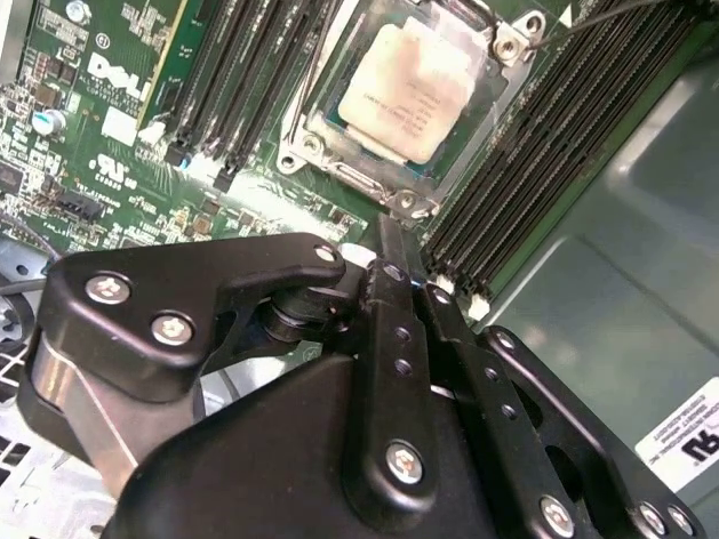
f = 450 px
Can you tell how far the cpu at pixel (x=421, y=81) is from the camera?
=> 17.3 cm
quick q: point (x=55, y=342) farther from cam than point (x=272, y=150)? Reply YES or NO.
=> NO
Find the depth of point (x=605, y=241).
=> 18.0 cm
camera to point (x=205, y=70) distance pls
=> 17.4 cm
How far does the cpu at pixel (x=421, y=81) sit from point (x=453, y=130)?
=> 2.5 cm
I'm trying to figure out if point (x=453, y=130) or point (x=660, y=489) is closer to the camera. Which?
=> point (x=660, y=489)
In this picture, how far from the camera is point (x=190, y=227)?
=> 20.6 cm
